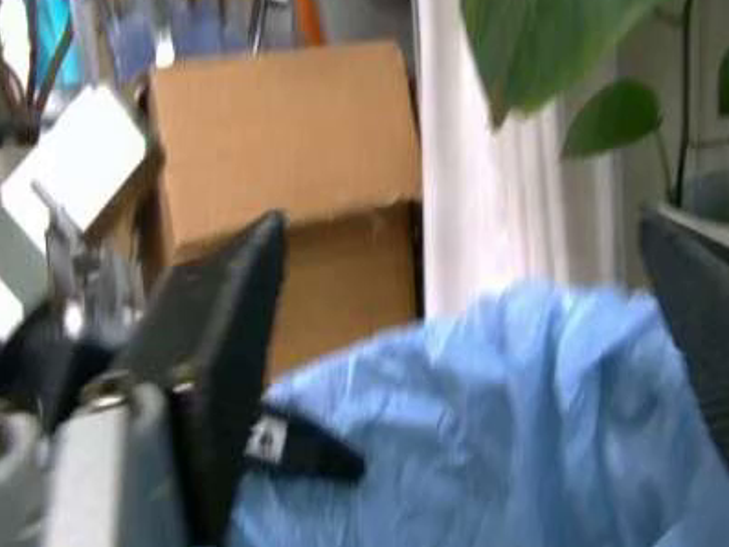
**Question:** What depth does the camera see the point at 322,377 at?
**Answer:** around 24.7 centimetres

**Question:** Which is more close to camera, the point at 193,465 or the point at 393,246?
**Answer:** the point at 193,465

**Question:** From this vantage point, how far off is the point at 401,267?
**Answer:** around 86.9 centimetres

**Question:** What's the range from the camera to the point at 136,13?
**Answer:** around 133.1 centimetres

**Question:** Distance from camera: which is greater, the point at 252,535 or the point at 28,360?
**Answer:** the point at 252,535

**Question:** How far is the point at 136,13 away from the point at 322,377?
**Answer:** around 127.8 centimetres

